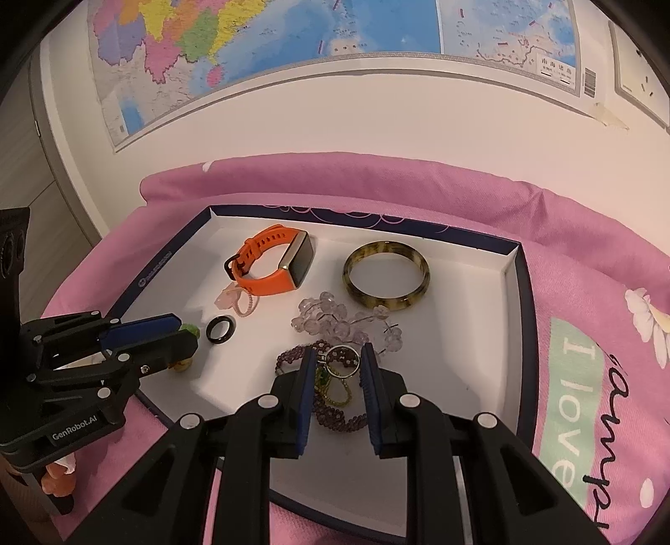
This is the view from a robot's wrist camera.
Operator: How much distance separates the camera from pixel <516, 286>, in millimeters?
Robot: about 142 mm
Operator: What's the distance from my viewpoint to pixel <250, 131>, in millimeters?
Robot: about 277 mm
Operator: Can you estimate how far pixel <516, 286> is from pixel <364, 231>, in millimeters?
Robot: about 121 mm
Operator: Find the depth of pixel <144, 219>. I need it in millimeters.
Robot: about 338 mm
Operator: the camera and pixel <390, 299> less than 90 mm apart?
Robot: no
